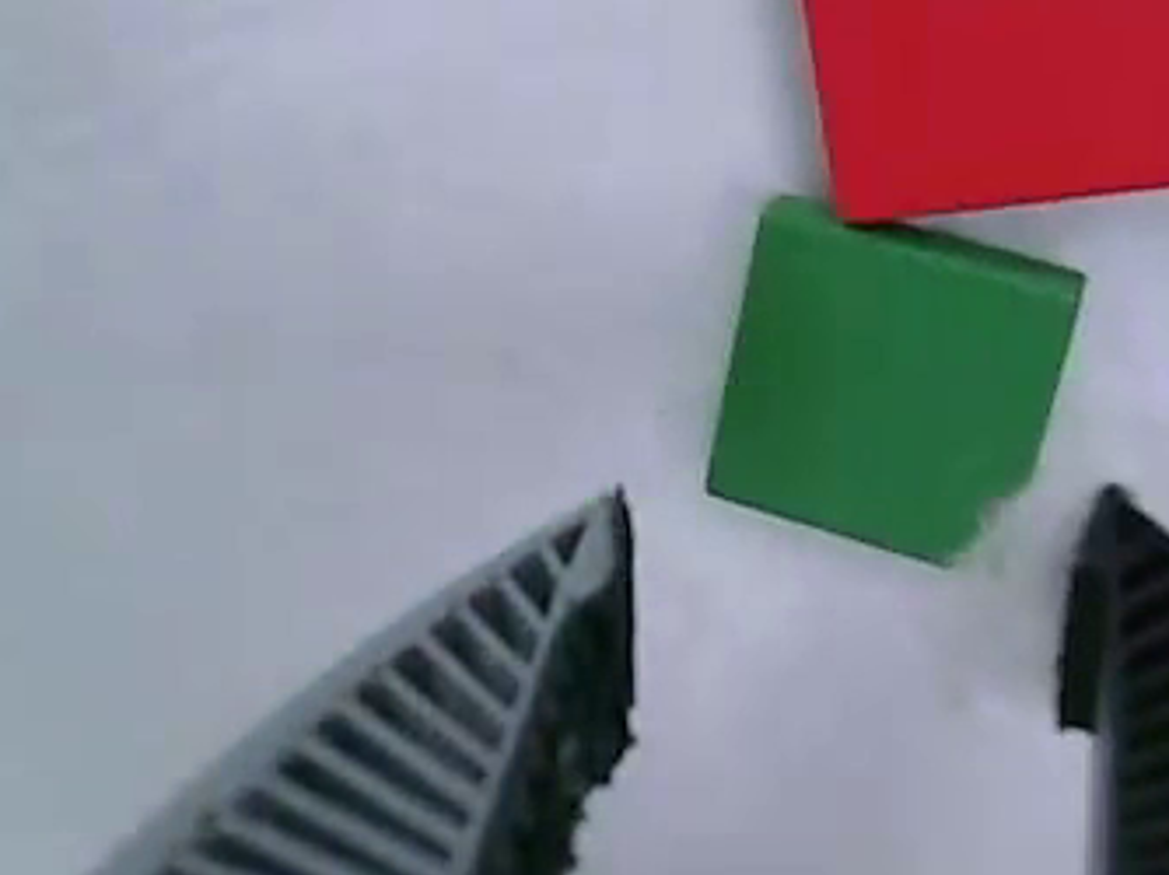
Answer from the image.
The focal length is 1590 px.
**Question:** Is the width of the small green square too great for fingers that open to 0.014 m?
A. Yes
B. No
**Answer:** A

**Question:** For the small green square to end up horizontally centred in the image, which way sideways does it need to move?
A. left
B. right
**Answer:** A

